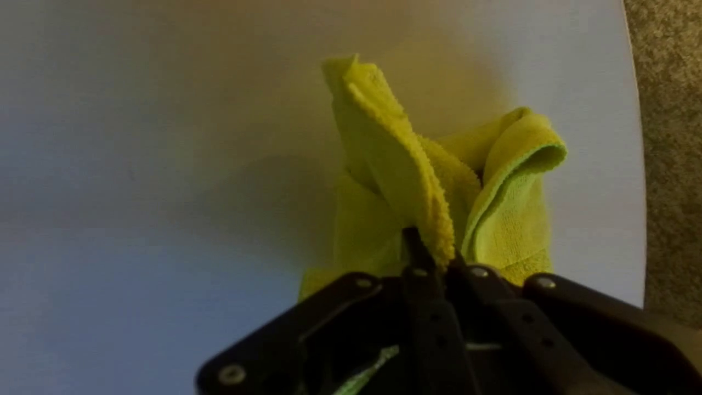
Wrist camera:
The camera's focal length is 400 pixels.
* **the yellow-green towel at (510, 219) depth:** 0.22 m
* **real distance the spot at pixel (232, 216) to the spot at pixel (355, 41):** 0.13 m
* **the spot at pixel (355, 41) distance to camera:** 0.24 m
